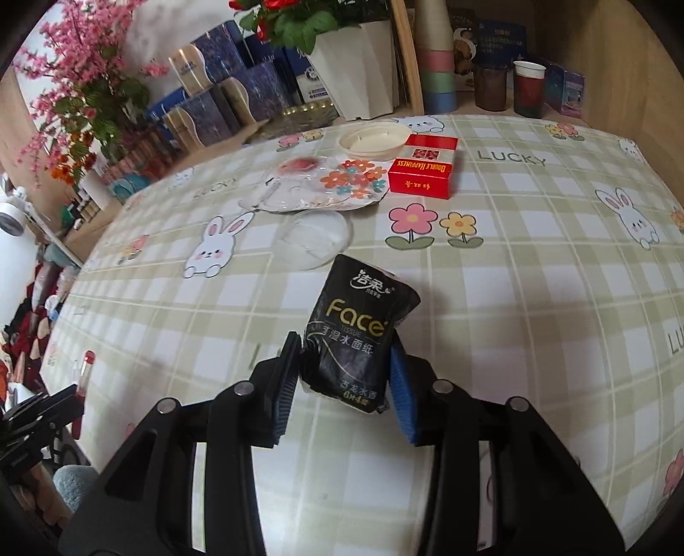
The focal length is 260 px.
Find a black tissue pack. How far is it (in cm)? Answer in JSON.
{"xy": [362, 303], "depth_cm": 11.5}
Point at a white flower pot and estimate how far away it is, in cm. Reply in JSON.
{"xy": [355, 62], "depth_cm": 33.0}
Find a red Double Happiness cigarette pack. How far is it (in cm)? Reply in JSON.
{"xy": [421, 170], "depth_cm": 21.5}
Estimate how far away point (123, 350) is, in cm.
20.8
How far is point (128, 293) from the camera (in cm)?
26.5
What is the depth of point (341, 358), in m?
0.11
